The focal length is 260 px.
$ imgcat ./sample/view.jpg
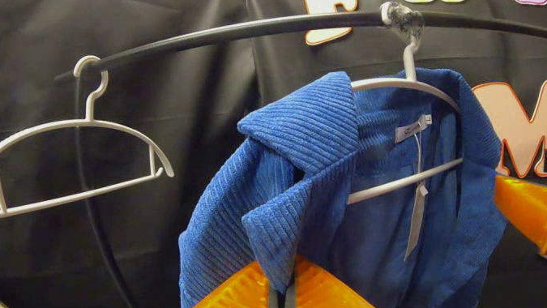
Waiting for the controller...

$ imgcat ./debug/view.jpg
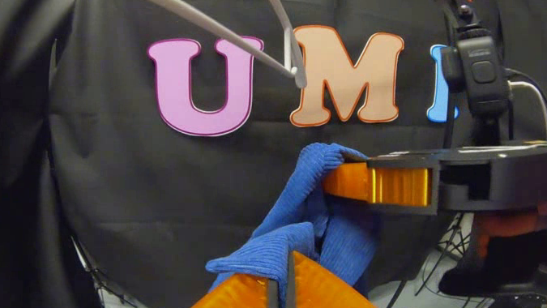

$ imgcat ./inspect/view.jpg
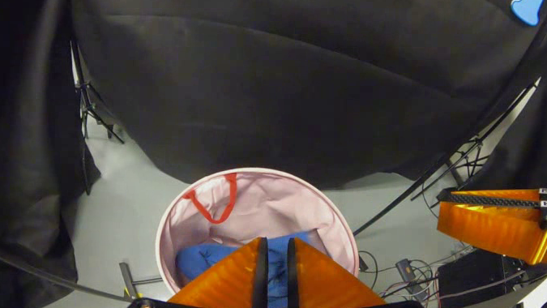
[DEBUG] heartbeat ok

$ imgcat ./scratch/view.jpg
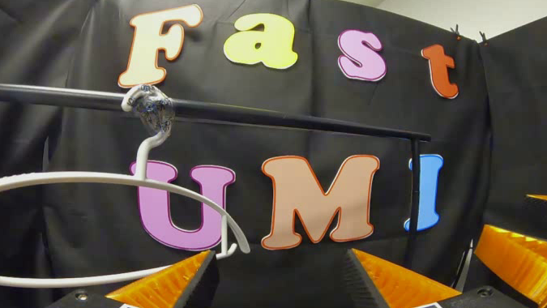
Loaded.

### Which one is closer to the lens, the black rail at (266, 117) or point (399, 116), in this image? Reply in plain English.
Should be the black rail at (266, 117).

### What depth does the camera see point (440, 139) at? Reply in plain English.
It's about 75.6 centimeters away.

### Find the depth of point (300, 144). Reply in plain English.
Somewhere near 69.5 centimeters.

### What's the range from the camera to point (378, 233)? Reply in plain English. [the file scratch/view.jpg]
Point (378, 233) sits about 70.5 centimeters away.

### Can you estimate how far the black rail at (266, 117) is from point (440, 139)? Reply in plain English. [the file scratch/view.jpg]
76.4 centimeters or so.

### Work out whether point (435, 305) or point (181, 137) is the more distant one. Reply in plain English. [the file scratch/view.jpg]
I think point (181, 137).

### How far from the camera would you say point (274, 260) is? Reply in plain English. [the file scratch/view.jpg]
Somewhere near 65.3 centimeters.

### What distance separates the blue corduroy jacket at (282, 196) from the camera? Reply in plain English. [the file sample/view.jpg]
It's roughly 11.7 centimeters from the lens.

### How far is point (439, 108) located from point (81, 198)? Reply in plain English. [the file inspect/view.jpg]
I get 102.6 centimeters.

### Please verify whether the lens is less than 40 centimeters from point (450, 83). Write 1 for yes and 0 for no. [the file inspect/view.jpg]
0

